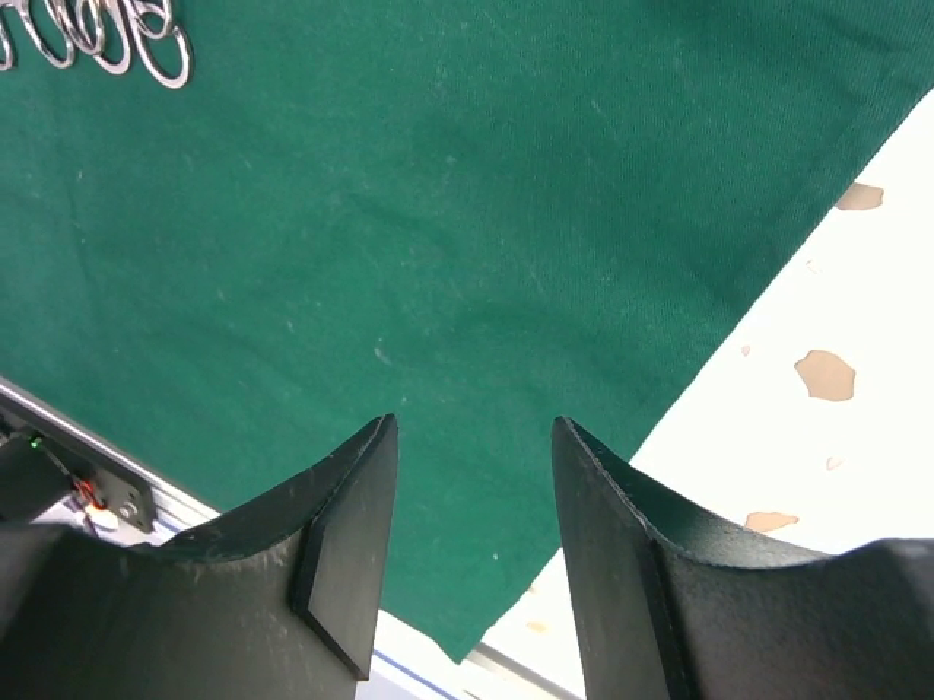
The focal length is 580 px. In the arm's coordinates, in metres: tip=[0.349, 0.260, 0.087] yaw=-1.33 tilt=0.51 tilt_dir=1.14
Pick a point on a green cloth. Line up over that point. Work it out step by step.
Green cloth: pixel (475, 219)
Where the gripper would land: (556, 310)
Error right in the picture ≈ -0.032 m
Error up in the picture ≈ 0.029 m
Picture right, in the arm's axes = (cos(yaw), sin(yaw)) = (cos(-1.33), sin(-1.33)) = (0.238, -0.971)
Picture up, in the arm's axes = (-sin(yaw), cos(yaw)) = (0.971, 0.238)
Move = error right · picture right + error up · picture up = -0.032 · (0.238, -0.971) + 0.029 · (0.971, 0.238) = (0.021, 0.038) m
Goal = tip + move = (0.349, 0.260) + (0.021, 0.038) = (0.370, 0.298) m
Length of the move = √(0.021² + 0.038²) = 0.043 m
Already lined up (within 0.02 m)? 0.043 ≥ 0.02, so no
